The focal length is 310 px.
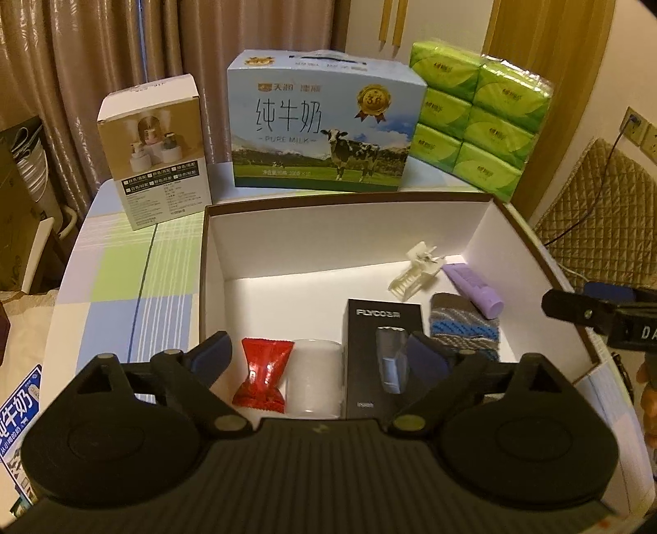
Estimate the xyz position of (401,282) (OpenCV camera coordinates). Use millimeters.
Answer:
(98, 26, 363)

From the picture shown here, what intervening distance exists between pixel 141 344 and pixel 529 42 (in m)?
0.89

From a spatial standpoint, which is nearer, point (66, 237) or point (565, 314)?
point (565, 314)

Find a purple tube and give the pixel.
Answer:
(478, 290)

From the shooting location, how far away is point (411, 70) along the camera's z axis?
0.40m

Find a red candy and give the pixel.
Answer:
(263, 380)

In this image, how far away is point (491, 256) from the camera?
1.196 ft

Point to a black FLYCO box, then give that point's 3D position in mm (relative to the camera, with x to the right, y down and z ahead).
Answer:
(380, 325), at (59, 63, 293)

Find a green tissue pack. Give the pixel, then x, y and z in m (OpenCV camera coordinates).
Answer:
(476, 119), at (0.289, -0.261, 0.468)

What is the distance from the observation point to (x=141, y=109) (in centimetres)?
28.7

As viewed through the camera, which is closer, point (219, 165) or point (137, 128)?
point (137, 128)

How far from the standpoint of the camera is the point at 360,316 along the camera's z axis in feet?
0.98

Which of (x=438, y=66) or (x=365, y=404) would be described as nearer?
(x=365, y=404)

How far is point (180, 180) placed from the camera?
0.39m

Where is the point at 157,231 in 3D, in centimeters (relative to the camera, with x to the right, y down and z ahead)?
(-24.2, -4.4, 40.7)

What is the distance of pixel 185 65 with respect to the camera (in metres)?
0.98

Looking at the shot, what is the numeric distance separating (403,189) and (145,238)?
0.44m

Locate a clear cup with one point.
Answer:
[316,376]

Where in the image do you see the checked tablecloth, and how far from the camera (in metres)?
[123, 288], 0.339 metres

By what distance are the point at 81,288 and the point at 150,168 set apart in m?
0.19

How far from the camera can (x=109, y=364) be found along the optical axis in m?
0.08

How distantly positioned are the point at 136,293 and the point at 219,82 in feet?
3.60

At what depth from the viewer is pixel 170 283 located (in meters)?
0.35
